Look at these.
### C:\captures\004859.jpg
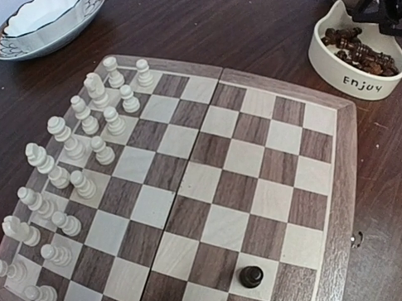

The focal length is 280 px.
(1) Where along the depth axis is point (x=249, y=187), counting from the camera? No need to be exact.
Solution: It's roughly 21 cm from the lens.
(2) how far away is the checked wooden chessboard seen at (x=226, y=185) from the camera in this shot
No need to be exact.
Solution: 22 cm or so.
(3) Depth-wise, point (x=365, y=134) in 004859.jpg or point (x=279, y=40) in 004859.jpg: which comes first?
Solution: Closer: point (x=365, y=134) in 004859.jpg
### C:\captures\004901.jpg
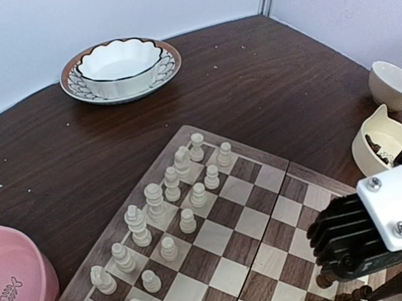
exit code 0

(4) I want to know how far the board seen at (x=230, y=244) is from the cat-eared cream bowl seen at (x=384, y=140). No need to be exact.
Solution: Straight line: 32 cm.
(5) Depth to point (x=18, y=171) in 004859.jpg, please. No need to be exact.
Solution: About 26 cm.
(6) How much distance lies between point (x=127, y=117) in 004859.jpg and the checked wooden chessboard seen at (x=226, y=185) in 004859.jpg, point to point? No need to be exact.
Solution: That's roughly 11 cm.
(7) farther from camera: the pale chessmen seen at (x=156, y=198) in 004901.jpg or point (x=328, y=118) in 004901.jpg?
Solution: That would be point (x=328, y=118) in 004901.jpg.
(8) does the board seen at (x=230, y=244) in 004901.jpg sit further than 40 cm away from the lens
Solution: no
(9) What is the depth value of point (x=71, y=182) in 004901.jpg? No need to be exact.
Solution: That's 32 cm.
